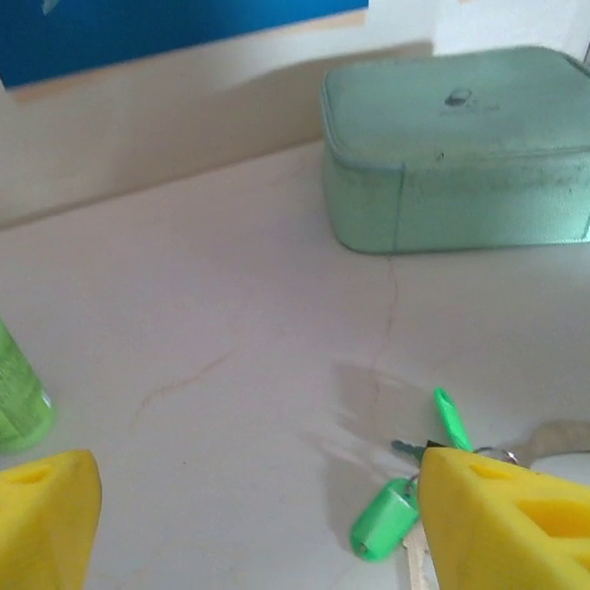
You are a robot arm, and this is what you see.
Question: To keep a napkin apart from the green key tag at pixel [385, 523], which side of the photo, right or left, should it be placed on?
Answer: left

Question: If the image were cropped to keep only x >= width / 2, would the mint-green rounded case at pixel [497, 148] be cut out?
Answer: no

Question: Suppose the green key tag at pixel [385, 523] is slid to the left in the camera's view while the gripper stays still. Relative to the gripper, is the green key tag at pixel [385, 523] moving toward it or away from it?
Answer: toward it

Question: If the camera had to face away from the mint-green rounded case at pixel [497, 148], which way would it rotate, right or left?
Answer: left

